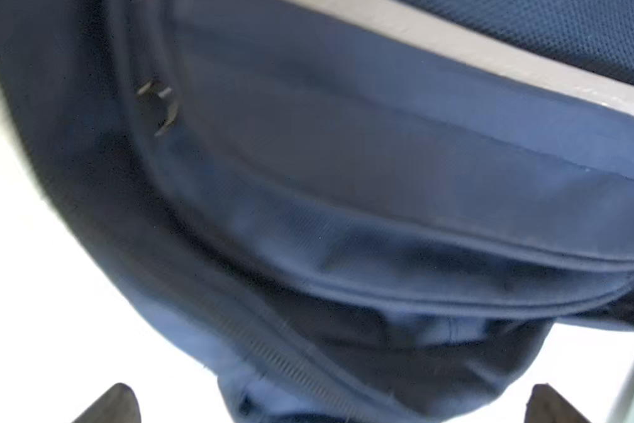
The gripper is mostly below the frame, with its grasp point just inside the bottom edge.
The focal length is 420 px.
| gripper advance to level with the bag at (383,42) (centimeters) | 6.3 |
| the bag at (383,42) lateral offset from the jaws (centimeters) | right: 1.6 |
